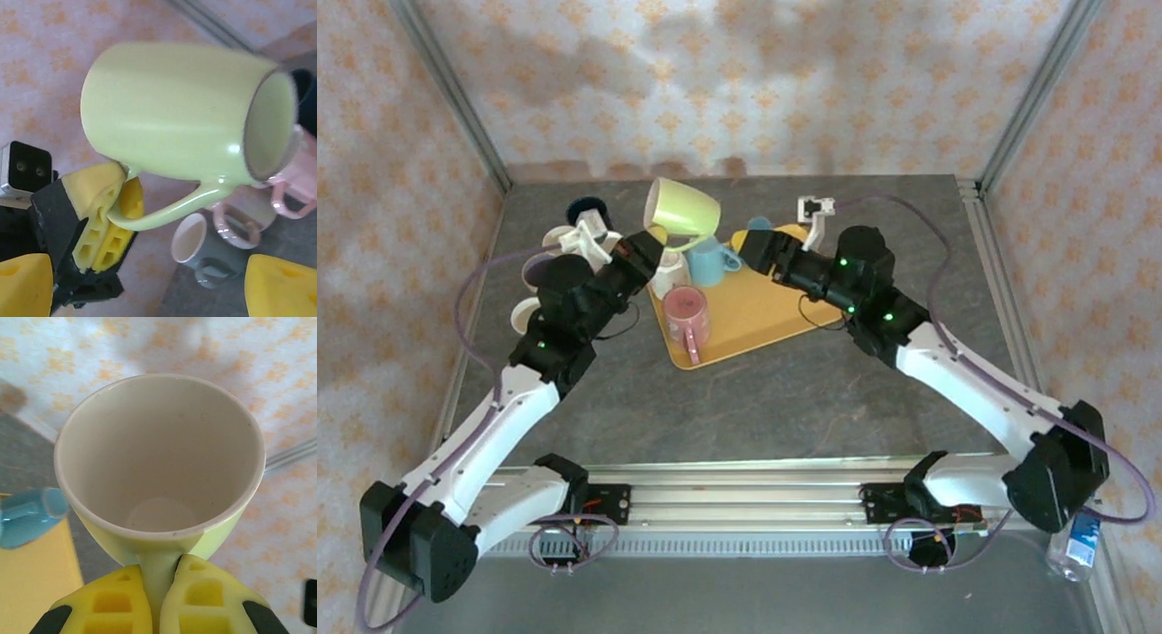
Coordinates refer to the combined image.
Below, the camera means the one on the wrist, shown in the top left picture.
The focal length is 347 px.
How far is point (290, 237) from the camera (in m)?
0.501
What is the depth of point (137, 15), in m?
0.748
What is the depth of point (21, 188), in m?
0.262
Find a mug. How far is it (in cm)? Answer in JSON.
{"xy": [172, 112], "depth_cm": 16.9}
